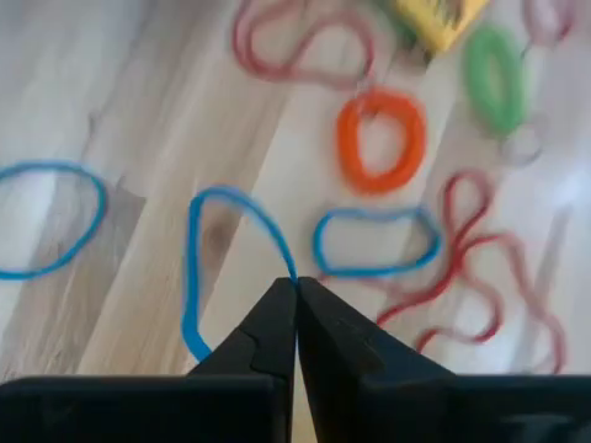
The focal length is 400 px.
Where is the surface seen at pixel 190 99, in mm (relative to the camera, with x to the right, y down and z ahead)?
(-49, -57, 183)

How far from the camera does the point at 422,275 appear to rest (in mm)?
220

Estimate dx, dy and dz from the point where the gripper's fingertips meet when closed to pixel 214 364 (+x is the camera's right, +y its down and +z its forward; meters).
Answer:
(-0.013, 0.002, -0.049)

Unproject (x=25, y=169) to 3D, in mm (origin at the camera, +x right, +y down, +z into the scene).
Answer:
(-115, -22, 160)

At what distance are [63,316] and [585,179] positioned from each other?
301mm

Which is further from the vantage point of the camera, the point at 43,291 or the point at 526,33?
the point at 526,33

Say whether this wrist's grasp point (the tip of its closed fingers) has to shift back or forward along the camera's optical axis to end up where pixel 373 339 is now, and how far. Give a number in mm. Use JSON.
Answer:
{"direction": "back", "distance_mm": 38}

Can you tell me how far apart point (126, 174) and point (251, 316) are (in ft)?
0.401

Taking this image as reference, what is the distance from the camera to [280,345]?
68 mm

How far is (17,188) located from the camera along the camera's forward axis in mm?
158

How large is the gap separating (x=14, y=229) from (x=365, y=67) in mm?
184

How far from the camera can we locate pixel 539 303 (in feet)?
0.803

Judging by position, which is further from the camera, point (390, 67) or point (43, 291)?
point (390, 67)

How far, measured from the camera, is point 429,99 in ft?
0.735

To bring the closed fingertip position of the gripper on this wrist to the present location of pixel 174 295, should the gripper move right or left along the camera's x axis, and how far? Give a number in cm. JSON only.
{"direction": "left", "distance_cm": 5.6}

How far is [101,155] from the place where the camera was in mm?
170

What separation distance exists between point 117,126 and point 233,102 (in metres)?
0.054

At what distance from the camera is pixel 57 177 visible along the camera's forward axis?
0.163 m

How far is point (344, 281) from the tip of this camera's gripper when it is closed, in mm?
99

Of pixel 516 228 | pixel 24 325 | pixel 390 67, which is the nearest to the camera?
pixel 24 325

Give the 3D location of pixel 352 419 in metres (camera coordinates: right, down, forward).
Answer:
(0.009, 0.031, 0.062)

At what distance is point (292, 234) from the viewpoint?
19.7 centimetres

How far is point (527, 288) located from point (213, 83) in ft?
0.690

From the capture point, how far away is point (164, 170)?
0.178 meters

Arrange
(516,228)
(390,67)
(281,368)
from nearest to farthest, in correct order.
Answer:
(281,368)
(390,67)
(516,228)

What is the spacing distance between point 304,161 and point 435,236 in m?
0.084

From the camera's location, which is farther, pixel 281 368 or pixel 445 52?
pixel 445 52
